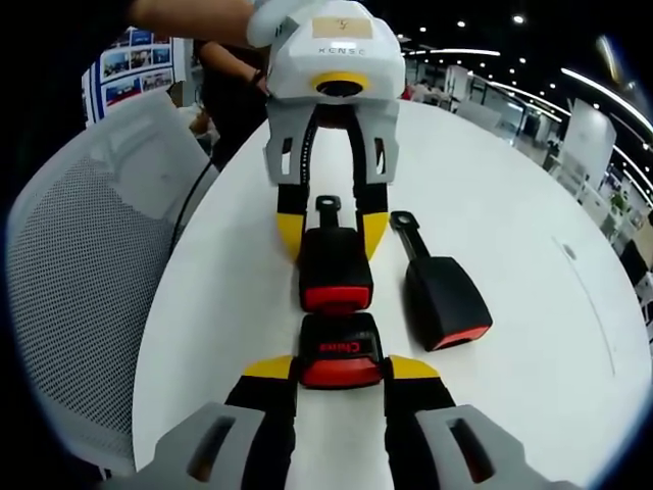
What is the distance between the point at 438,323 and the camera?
4.87 inches

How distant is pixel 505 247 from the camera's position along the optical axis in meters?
0.219

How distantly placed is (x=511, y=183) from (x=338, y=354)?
553 mm

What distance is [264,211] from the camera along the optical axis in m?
0.245

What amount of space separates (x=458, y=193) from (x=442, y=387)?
31.8 cm

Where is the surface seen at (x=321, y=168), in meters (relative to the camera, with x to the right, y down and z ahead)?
(-0.018, -0.133, 0.324)

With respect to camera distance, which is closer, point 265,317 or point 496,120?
point 265,317

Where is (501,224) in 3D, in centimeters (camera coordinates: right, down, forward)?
(25.4, -4.4, 25.3)

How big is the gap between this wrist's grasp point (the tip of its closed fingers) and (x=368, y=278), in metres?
0.054

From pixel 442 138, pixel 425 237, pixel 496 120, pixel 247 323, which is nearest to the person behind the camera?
pixel 247 323

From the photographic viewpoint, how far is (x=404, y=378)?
80 millimetres

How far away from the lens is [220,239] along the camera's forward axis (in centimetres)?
21.2

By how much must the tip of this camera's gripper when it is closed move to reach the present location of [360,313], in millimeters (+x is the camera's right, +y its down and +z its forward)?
(14, -22, 11)

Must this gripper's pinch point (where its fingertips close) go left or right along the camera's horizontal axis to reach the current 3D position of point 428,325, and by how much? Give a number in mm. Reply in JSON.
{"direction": "right", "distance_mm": 61}

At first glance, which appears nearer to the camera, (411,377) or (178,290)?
(411,377)

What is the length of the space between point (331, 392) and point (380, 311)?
0.072 metres

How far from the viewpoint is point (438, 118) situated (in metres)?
0.787

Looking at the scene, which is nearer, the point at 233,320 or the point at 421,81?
the point at 233,320

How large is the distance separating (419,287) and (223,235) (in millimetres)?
201

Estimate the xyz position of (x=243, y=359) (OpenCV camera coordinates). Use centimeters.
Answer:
(-6.4, 7.6, 13.2)

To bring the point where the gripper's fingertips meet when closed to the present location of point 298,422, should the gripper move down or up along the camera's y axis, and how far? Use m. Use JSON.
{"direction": "down", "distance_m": 0.045}

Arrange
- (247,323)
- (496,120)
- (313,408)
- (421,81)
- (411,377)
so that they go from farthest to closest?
(421,81) → (496,120) → (247,323) → (313,408) → (411,377)

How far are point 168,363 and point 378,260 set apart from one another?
206 mm

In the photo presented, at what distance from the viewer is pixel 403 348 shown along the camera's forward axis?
0.464 feet

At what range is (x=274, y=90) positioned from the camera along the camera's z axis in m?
0.092

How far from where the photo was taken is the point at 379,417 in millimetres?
108

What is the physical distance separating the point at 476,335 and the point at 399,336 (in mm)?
61
